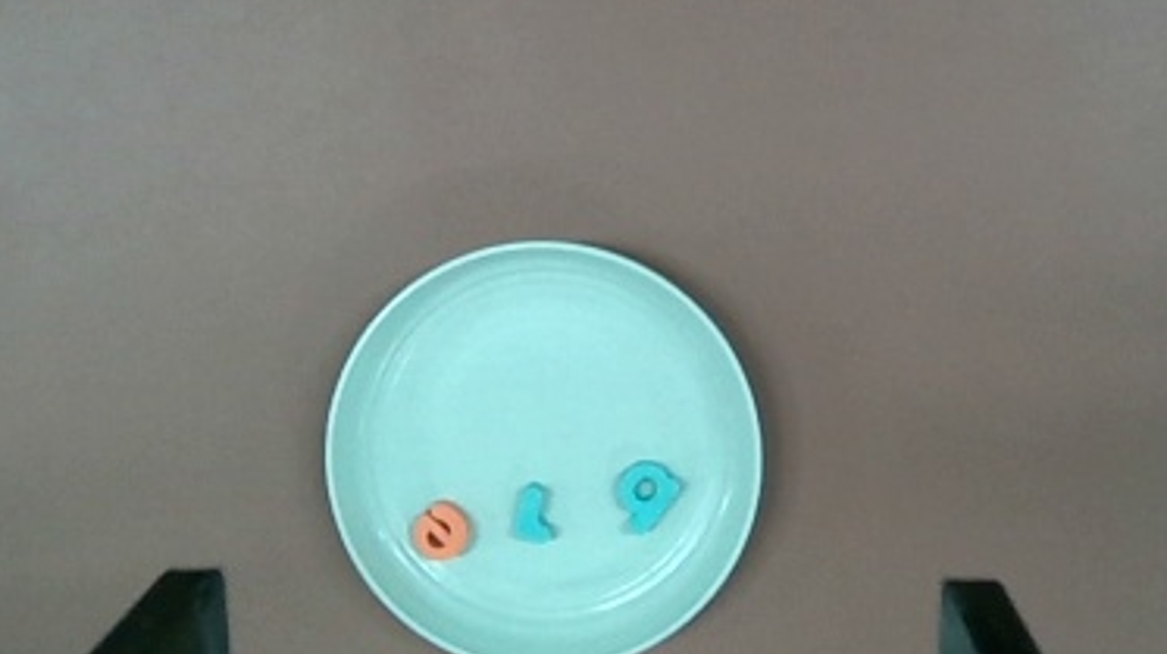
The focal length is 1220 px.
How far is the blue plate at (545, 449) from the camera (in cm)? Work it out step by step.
True size ≈ 19.8 cm
Edges: (326, 456), (761, 456)
Apparent size = 761 - 326 = 435 px
Depth = focal length × true size / apparent size = 1220 × 19.8 / 435 = 55.5 cm
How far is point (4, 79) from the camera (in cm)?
57.5
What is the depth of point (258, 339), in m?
0.576
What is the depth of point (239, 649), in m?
0.581
